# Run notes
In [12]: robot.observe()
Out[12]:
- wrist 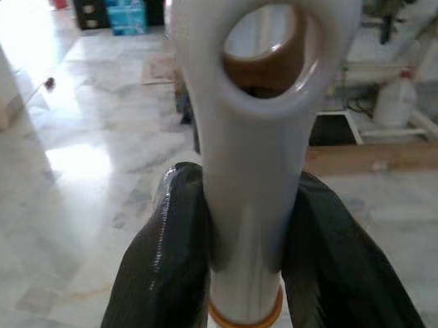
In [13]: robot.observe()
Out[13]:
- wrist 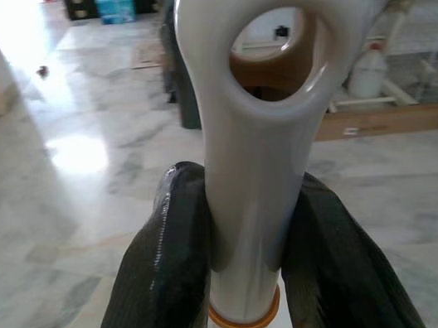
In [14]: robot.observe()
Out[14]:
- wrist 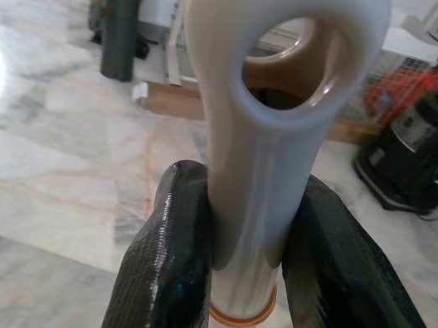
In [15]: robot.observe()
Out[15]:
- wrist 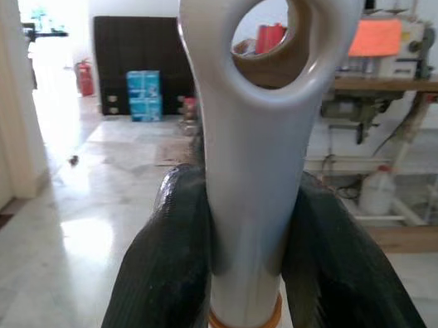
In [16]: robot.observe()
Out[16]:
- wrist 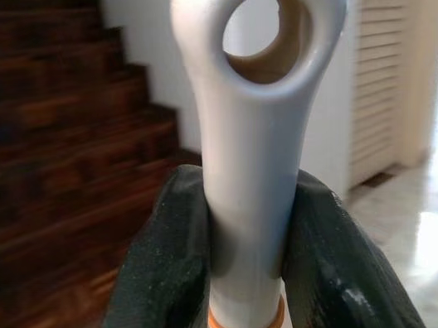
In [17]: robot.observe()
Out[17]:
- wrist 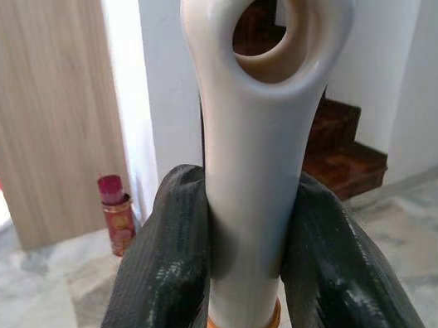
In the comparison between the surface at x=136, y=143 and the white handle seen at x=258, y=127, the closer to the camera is the white handle seen at x=258, y=127.
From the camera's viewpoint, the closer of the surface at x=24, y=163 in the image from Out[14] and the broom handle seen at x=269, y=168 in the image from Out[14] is the broom handle seen at x=269, y=168 in the image from Out[14].
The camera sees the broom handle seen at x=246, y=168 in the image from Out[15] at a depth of six centimetres.
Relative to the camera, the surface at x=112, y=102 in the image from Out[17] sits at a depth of one hundred seventeen centimetres.
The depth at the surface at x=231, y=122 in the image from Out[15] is six centimetres.
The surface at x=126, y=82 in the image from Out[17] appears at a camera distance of ninety-eight centimetres.
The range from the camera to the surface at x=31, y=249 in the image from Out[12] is ninety-four centimetres.
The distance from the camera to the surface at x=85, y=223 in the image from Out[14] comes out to eighty-five centimetres.
